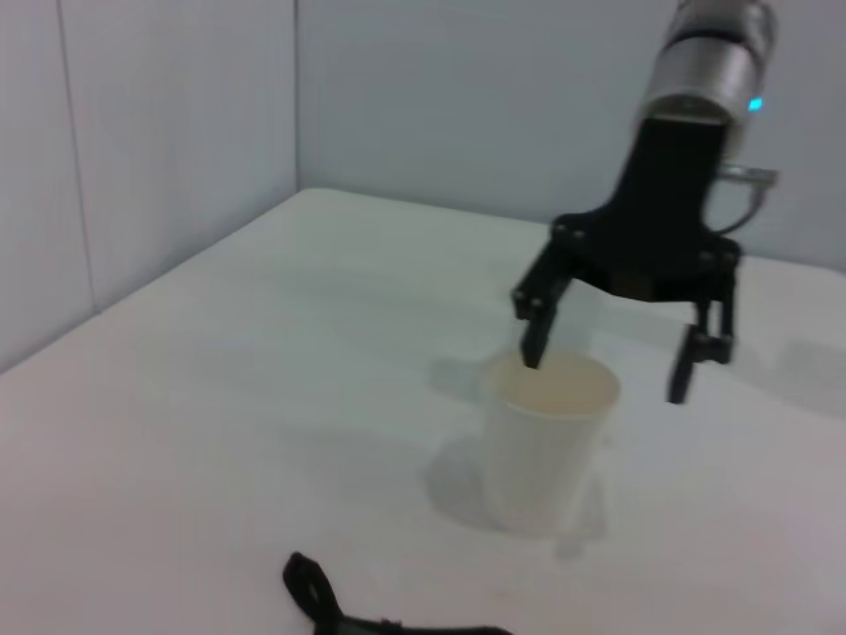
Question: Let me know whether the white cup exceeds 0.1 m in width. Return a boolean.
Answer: false

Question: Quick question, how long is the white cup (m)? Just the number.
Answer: 0.096

